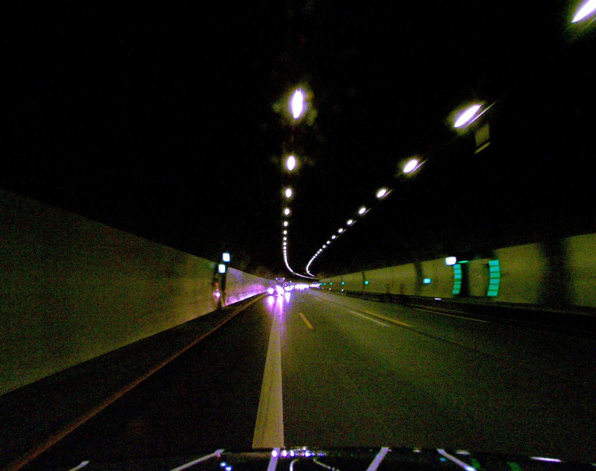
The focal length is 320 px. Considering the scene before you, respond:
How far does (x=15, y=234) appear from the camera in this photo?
483 centimetres

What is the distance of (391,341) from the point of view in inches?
321

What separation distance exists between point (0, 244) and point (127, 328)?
4.19 metres

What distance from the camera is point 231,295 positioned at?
26420 millimetres

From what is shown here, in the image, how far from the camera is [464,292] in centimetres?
2255

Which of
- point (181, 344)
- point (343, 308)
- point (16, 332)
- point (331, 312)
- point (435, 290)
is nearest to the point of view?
point (16, 332)

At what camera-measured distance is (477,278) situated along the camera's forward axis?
21968mm

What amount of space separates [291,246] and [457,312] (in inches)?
1726

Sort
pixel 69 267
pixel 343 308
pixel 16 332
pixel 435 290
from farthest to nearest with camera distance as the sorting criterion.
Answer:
pixel 435 290
pixel 343 308
pixel 69 267
pixel 16 332

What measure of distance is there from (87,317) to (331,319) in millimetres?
9249

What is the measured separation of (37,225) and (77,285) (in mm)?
1677

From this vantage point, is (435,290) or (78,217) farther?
(435,290)

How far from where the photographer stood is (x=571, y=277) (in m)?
14.5

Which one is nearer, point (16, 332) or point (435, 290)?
point (16, 332)

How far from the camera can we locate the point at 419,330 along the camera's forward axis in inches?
388

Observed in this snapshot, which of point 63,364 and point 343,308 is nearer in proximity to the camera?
point 63,364

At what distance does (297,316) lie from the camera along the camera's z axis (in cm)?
1460

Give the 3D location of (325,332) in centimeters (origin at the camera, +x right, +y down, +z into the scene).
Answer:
(87, 313, 1005)

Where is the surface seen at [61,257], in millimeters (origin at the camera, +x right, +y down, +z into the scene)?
(-4593, 421, 5923)

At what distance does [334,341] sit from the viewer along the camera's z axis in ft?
28.2

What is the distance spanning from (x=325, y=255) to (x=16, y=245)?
6475cm

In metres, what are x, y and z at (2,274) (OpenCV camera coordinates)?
(-4.55, 0.58, 4.60)

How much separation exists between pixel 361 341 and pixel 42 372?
697 cm
